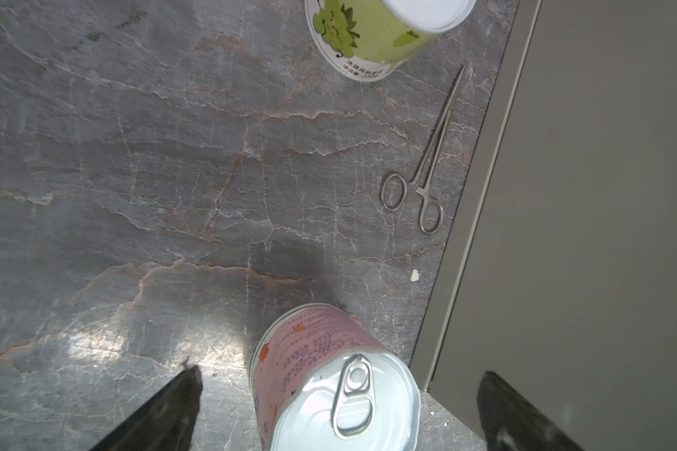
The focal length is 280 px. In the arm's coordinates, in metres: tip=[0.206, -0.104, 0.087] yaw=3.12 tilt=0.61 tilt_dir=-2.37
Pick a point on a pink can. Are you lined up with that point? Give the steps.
Pink can: pixel (300, 348)
Spot straight below the gripper: (274, 307)
Offset right in the picture ≈ 0.002 m
Offset up in the picture ≈ -0.007 m
Picture right, in the arm's axes = (cos(yaw), sin(yaw)) = (cos(3.12), sin(3.12)) = (-1.000, 0.022)
Picture up, in the arm's axes = (-sin(yaw), cos(yaw)) = (-0.022, -1.000)
Move = offset right * picture right + offset up * picture up = 0.002 * (-1.000, 0.022) + (-0.007) * (-0.022, -1.000) = (-0.002, 0.007) m
Target = tip + move = (0.206, -0.104) + (-0.002, 0.007) = (0.204, -0.097) m
Distance to move = sqrt((-0.002)^2 + 0.007^2) = 0.007 m
Lined up (within 0.02 m)? 0.007 < 0.02, so yes
